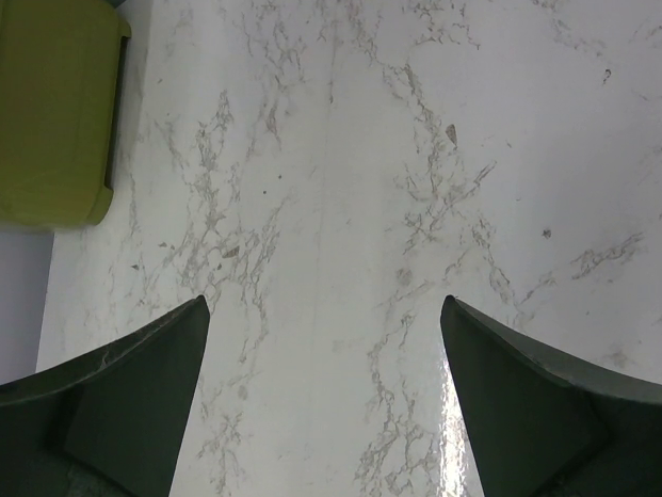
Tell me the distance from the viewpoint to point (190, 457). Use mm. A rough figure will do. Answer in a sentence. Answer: The camera is separated from point (190, 457) by 416 millimeters.
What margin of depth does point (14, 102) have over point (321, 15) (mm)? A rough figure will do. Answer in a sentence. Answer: Point (14, 102) is more remote from the camera than point (321, 15) by 97 millimeters.
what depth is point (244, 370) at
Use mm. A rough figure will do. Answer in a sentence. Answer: The z-distance from the camera to point (244, 370) is 385 millimeters.
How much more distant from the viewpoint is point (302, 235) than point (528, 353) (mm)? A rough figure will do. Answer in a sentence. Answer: The depth of point (302, 235) minus the depth of point (528, 353) comes out to 270 millimeters.
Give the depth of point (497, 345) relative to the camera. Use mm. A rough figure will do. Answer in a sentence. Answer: The estimated depth of point (497, 345) from the camera is 101 millimeters.
